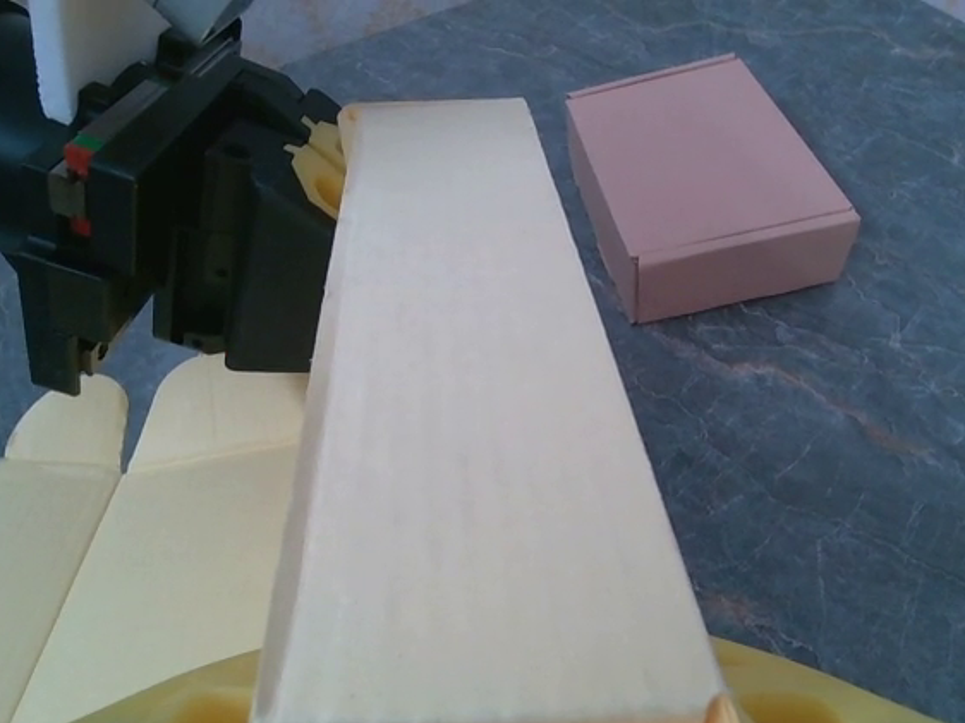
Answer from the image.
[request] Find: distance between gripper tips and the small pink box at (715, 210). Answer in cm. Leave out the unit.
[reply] 26.8
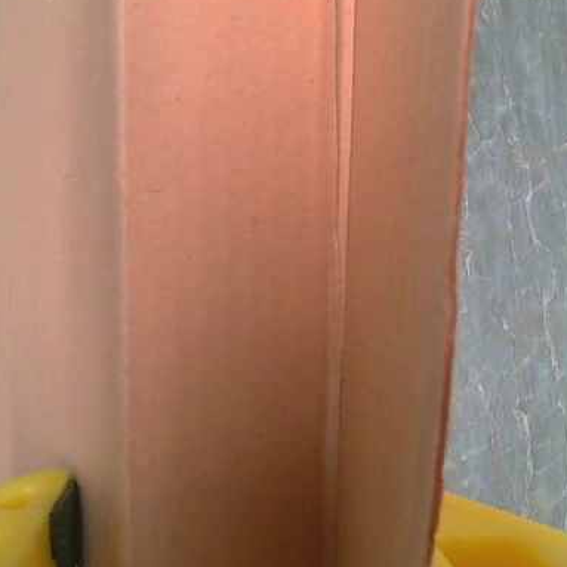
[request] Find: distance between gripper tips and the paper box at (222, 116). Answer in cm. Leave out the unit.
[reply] 6.0
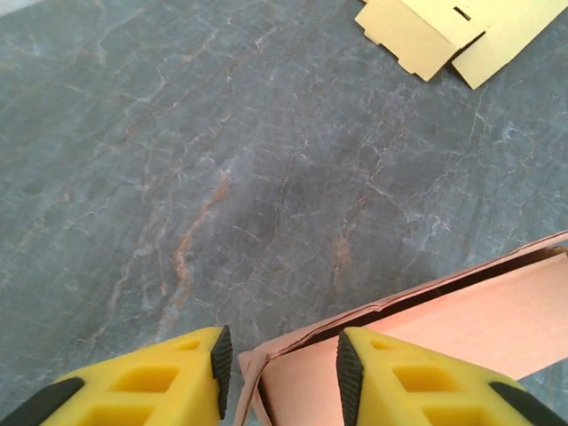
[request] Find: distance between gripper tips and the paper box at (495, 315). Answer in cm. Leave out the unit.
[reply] 9.8
